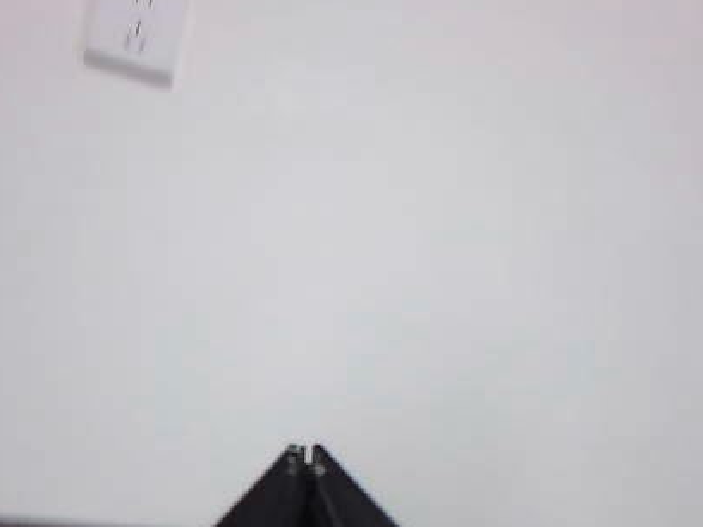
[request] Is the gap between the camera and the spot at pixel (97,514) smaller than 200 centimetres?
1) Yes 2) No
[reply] 1
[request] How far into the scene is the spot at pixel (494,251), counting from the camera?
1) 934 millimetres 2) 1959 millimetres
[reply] 1
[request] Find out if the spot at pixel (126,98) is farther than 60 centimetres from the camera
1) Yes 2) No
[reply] 1
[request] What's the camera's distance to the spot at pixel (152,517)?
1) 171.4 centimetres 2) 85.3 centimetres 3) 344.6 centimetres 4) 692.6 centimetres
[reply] 2
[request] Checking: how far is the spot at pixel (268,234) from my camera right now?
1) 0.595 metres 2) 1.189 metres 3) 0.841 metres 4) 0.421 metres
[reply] 3
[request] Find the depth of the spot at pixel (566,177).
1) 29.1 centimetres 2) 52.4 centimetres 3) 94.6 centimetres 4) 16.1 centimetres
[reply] 3
